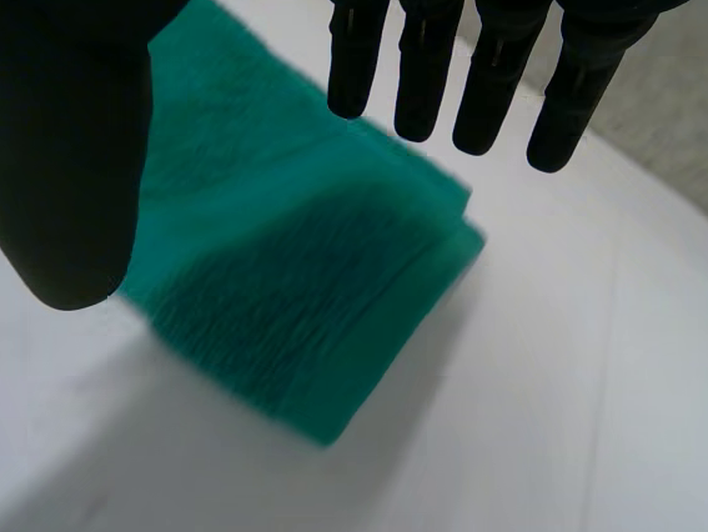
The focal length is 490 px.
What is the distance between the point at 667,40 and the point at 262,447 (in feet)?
1.879

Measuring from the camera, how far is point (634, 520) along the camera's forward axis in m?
0.192

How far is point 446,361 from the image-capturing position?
205 millimetres

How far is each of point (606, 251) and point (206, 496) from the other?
316 mm

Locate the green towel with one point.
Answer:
[297,276]

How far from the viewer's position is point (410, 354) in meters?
0.198

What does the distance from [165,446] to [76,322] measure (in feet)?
0.156

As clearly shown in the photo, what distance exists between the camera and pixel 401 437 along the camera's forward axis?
17.0cm

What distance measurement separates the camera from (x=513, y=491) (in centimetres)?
17.6

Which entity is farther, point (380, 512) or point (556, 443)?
point (556, 443)

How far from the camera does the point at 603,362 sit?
254 mm

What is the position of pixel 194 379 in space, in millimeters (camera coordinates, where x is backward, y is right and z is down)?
(-152, -50, 35)

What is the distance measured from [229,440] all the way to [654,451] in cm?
19.6

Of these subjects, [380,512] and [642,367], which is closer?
[380,512]

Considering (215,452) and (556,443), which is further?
(556,443)

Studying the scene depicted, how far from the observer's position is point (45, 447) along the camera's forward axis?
0.121 m

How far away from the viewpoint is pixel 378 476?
0.516 feet

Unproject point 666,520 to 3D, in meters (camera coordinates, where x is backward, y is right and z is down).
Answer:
(-0.200, 0.127, 0.103)
